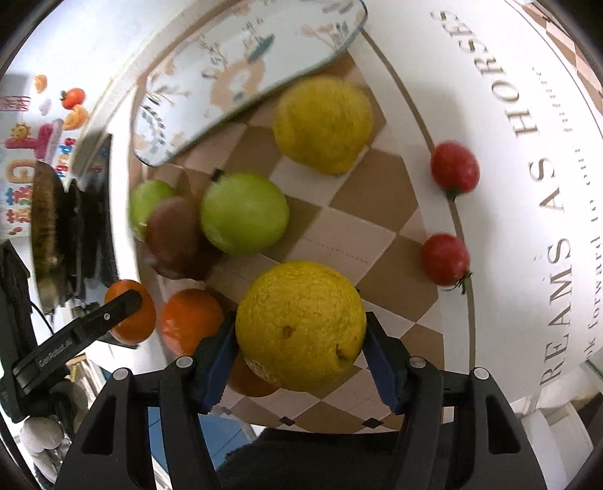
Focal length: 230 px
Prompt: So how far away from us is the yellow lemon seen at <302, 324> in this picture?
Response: 82 mm

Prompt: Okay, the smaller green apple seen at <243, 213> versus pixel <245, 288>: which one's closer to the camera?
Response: The smaller green apple seen at <243, 213>

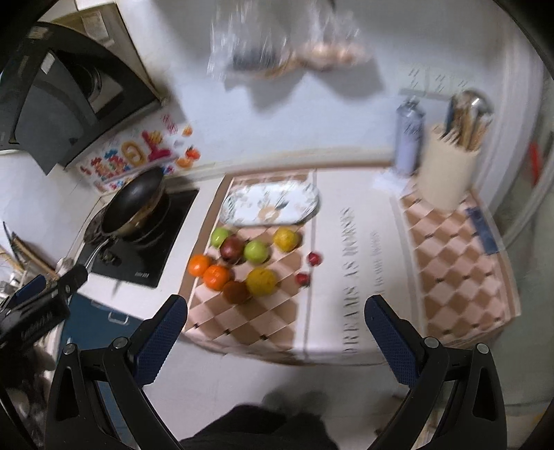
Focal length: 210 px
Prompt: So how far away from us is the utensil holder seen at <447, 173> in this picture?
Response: 378 mm

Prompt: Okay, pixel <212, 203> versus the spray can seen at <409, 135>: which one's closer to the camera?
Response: The spray can seen at <409, 135>

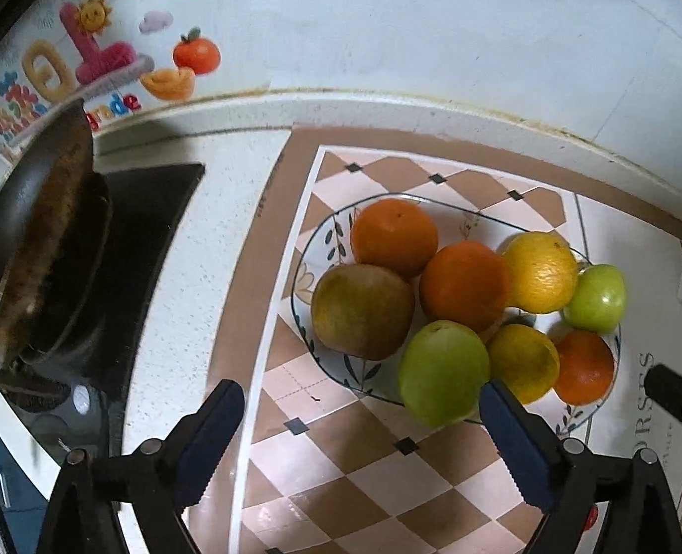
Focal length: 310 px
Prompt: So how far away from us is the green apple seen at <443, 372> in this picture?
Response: 147 mm

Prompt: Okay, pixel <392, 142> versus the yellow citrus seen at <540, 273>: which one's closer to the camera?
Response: The yellow citrus seen at <540, 273>

